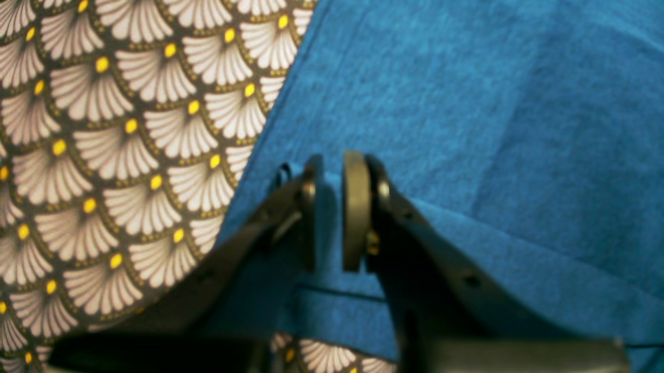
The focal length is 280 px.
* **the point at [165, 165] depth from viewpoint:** 14 cm
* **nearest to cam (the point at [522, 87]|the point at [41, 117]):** The point at [41, 117]
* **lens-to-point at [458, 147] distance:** 17 cm
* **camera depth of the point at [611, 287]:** 21 cm
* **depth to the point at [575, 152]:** 20 cm
